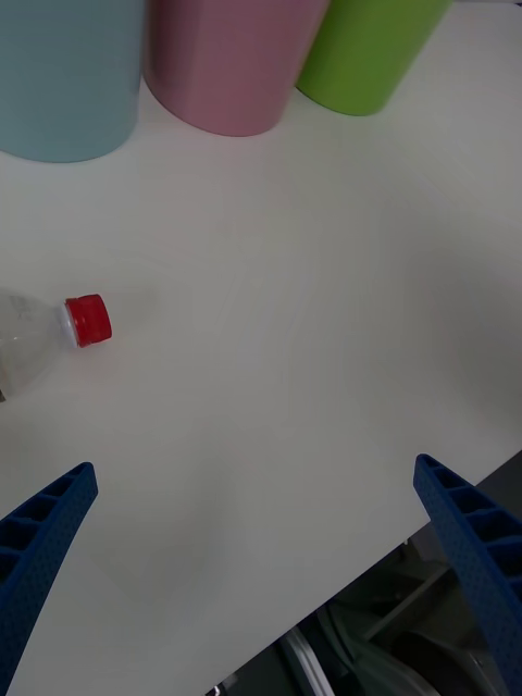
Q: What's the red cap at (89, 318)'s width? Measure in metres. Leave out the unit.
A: 0.020
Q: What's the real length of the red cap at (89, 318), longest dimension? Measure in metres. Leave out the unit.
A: 0.029
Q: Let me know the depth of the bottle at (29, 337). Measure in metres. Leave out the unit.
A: 0.237
